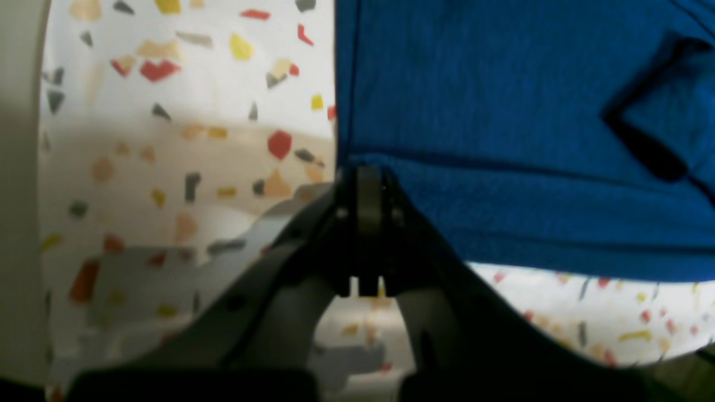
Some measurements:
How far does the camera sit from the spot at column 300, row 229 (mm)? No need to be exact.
87 mm
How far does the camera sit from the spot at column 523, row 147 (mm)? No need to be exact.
186 mm
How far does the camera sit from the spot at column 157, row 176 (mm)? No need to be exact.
151 mm
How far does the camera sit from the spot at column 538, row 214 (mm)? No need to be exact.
194 mm
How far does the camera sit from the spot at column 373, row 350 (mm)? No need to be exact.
174 mm
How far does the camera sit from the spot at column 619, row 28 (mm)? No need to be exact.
188 mm
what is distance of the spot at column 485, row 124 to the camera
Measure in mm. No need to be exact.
181 mm
